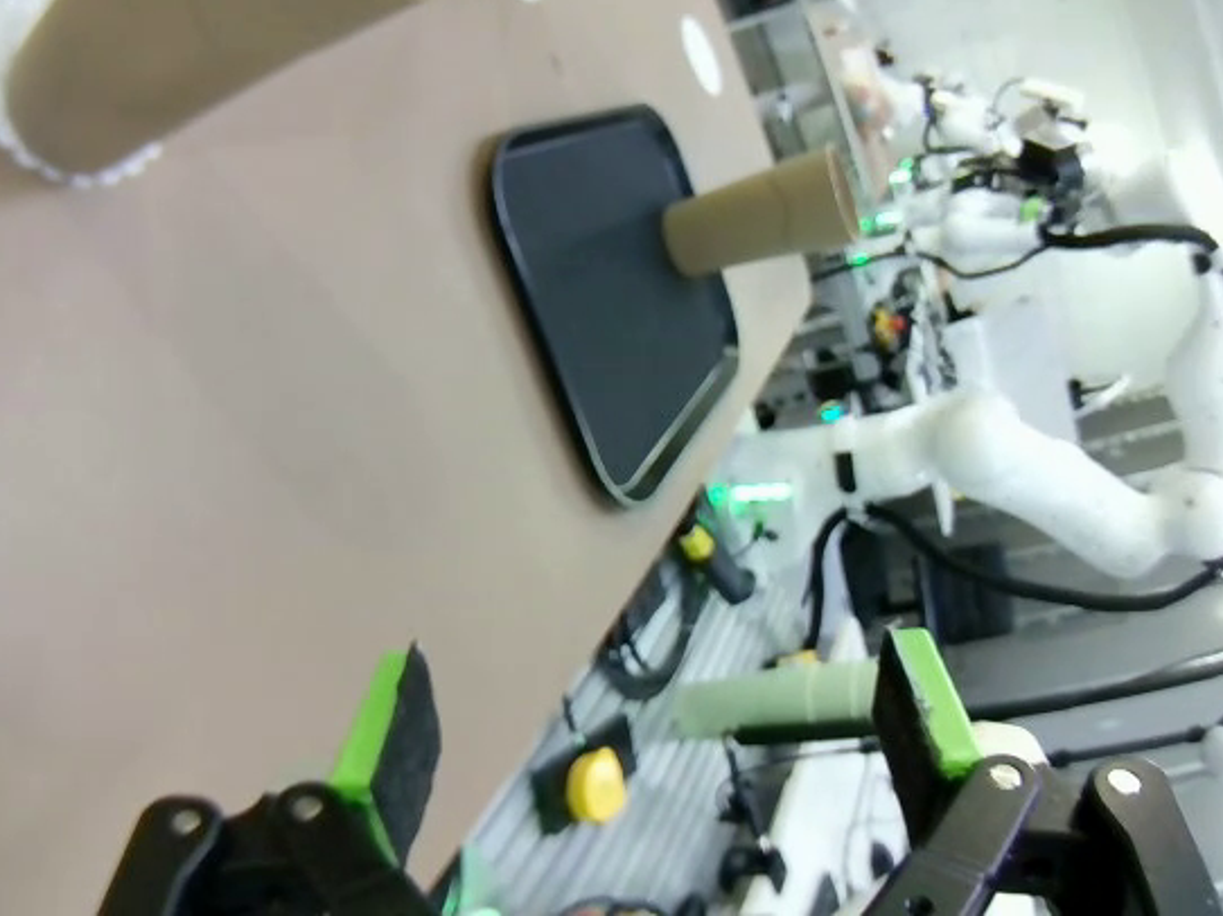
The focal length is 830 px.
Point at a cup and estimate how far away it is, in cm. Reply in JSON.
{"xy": [795, 206], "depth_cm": 63.7}
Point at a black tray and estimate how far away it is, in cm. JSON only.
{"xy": [635, 339], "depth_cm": 61.5}
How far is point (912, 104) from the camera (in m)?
2.133
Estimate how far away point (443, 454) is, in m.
0.407
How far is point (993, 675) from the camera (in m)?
3.440
